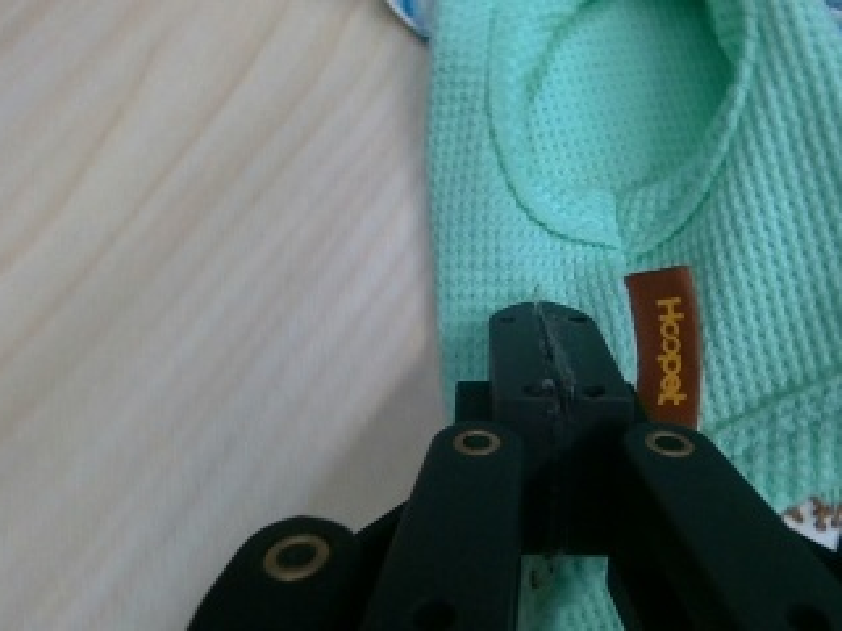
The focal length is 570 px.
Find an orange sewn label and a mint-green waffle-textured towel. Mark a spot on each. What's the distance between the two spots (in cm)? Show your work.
Orange sewn label: pixel (656, 324), depth: about 9.7 cm
Mint-green waffle-textured towel: pixel (667, 132), depth: about 11.3 cm
Difference in the image plane: about 3.9 cm
Depth difference = 11.3 - 9.7 = 1.6 cm
Distance = sqrt(difference in the image plane^2 + depth difference^2) = sqrt(3.9^2 + 1.6^2) = 4.2 cm
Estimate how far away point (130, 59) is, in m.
0.131
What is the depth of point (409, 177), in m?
0.127
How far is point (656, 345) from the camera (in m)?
0.096
